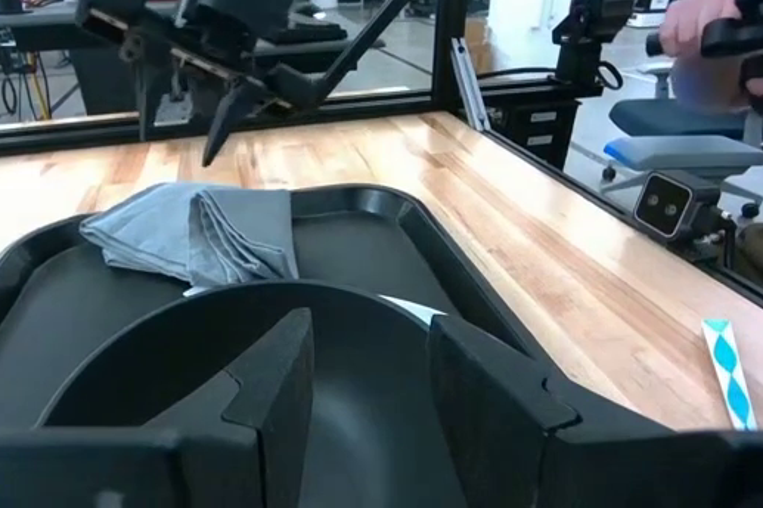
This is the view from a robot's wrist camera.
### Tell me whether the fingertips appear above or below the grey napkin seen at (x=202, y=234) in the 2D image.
Below

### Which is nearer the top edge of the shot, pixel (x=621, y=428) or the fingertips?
The fingertips

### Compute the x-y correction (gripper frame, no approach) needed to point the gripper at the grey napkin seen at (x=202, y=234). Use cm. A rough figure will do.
Left 10 centimetres, then down 6 centimetres

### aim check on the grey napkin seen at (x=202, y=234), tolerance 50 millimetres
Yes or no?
No

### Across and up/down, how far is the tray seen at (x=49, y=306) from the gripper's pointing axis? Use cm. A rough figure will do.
Left 22 centimetres, then down 11 centimetres

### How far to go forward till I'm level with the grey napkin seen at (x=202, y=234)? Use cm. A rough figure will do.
24 centimetres

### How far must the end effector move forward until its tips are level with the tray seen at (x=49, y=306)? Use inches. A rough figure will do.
9 inches

